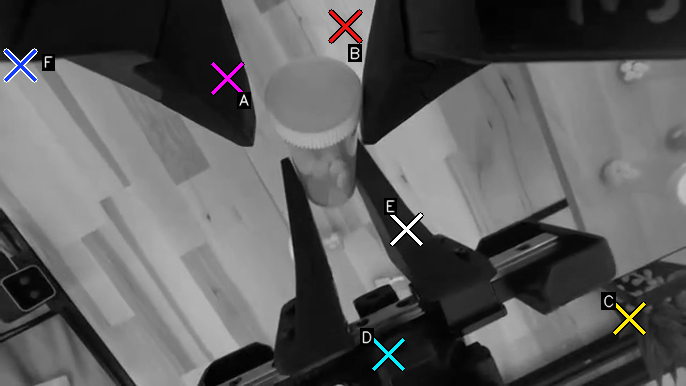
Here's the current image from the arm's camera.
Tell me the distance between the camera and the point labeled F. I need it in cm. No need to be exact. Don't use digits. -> thirty-six centimetres
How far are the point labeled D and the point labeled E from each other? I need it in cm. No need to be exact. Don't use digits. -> five centimetres
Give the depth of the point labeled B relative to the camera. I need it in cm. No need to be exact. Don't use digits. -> thirty-seven centimetres
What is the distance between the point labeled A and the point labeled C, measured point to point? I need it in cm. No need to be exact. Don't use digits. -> fifty centimetres
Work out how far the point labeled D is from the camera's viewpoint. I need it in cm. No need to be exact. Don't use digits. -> thirteen centimetres
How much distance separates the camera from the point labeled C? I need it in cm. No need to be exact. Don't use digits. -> thirty-nine centimetres
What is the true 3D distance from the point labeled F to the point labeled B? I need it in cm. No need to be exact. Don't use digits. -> thirty-five centimetres
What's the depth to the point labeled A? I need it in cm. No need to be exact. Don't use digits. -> nine centimetres
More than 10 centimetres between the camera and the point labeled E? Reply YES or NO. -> YES
